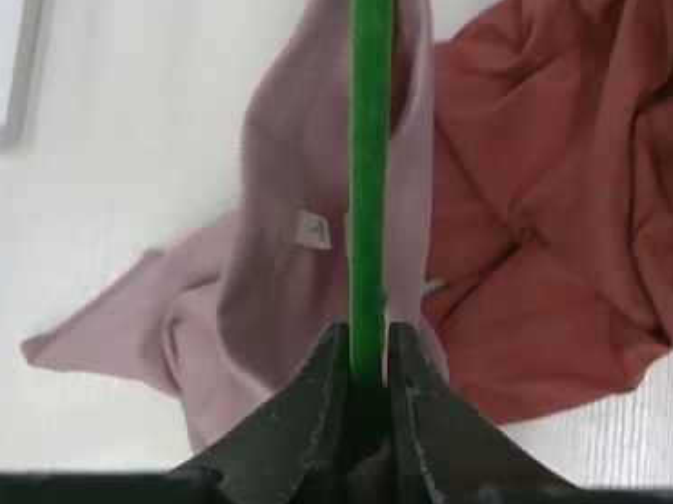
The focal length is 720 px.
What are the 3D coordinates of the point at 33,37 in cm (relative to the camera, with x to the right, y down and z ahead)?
(-22.0, -15.7, 53.1)

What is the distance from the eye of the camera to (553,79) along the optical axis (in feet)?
1.355

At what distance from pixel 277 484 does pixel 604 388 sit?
15.71 inches

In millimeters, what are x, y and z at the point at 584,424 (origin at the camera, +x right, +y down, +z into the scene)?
(154, 107, 433)

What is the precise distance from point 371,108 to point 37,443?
48.0cm

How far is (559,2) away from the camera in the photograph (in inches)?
16.09

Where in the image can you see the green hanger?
(373,64)

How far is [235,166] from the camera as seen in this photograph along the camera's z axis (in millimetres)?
501

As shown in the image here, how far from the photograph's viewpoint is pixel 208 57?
50.6 centimetres

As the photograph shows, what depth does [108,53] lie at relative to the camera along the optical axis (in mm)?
523

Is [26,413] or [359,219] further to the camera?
[26,413]

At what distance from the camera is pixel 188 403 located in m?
0.474

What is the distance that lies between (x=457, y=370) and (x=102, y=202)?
27.4 centimetres

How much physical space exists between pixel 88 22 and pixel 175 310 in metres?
0.226

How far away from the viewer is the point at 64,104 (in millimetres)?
527

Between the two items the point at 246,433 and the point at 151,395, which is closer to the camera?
the point at 246,433

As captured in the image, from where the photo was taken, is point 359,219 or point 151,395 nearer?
point 359,219

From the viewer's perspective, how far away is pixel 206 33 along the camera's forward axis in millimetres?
507
